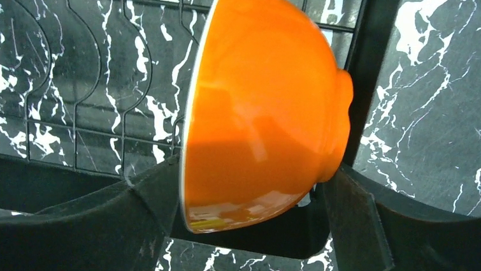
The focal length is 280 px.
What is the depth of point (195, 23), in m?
0.186
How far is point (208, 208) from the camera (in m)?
0.104
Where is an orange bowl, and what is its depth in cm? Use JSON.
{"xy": [266, 129], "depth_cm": 9.8}
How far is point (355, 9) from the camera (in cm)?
17.5
